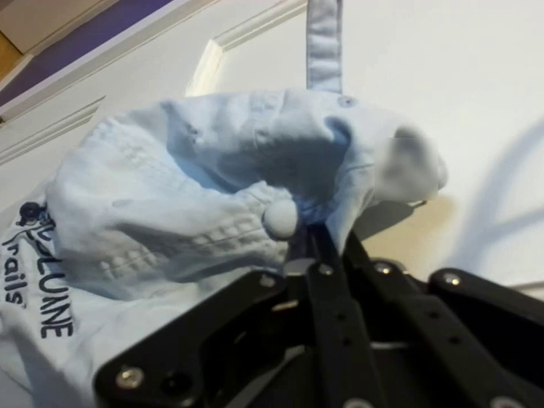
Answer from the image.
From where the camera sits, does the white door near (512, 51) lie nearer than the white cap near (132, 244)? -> no
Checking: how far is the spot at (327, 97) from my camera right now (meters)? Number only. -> 0.181
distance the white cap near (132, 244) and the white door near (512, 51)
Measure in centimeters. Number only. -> 22.7
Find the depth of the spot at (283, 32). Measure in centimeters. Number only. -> 44.6
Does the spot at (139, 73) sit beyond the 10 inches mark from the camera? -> yes
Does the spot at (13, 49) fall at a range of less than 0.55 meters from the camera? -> no
